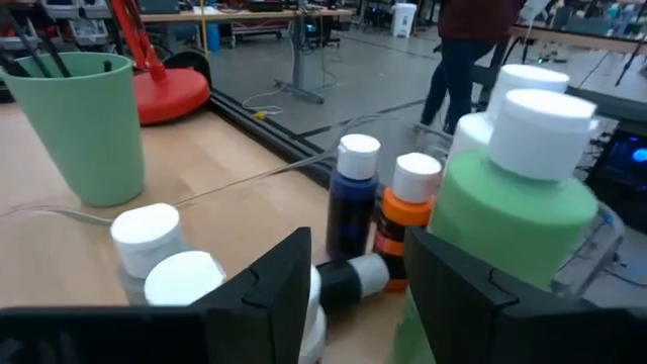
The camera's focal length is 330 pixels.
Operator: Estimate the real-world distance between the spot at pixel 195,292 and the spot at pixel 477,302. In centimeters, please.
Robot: About 9.2 cm
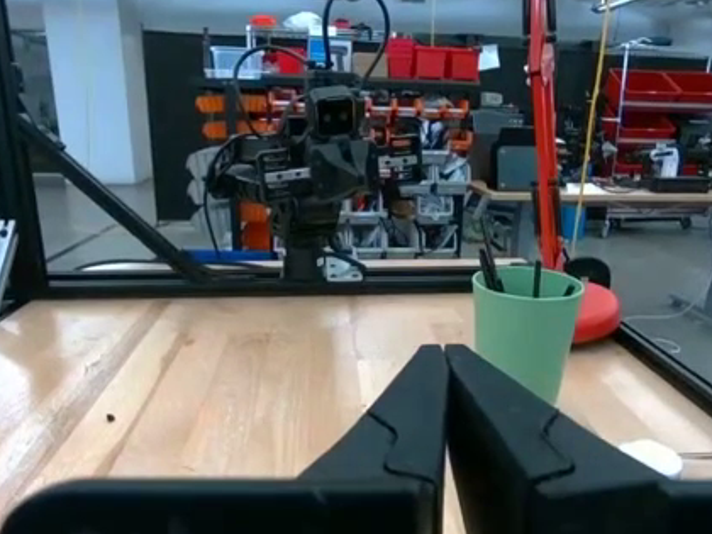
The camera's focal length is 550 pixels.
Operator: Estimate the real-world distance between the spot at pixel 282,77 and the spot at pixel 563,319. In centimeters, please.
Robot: About 213.5 cm
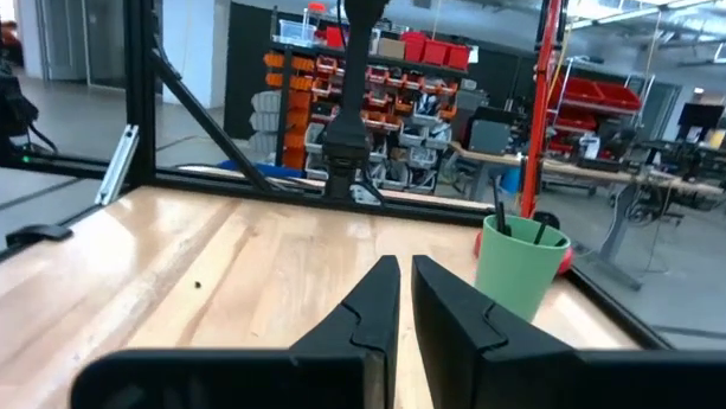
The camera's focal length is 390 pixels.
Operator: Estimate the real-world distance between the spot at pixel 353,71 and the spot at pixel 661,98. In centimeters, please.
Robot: About 545.2 cm
